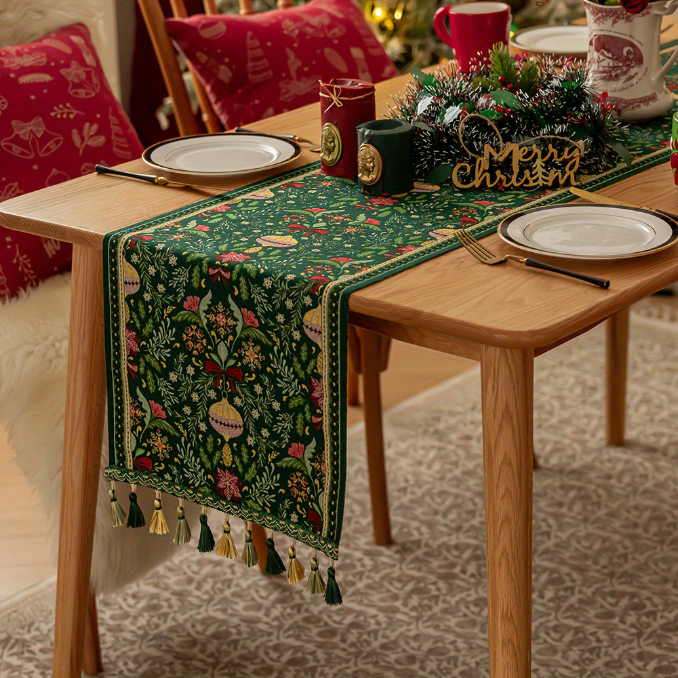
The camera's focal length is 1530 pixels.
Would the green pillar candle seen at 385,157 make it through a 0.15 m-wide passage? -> yep
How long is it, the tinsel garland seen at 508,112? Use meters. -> 0.34 m
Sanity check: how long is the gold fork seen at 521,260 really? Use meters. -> 0.21 m
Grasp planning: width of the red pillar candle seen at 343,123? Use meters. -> 0.08 m
